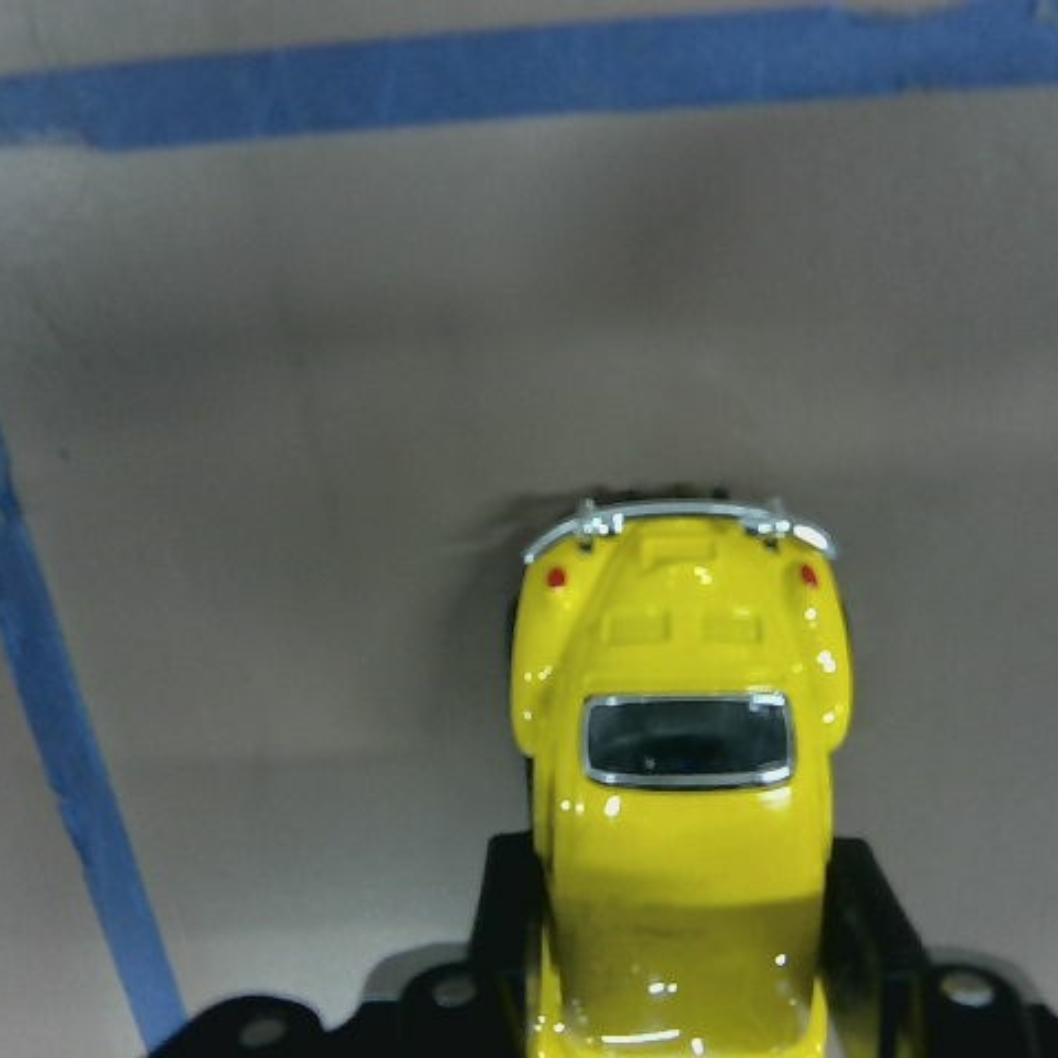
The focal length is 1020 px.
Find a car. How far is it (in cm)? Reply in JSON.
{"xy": [682, 644], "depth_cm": 13.2}
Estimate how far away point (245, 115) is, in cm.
12.9
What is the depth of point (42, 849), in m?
0.169
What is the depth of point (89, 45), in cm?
12.7
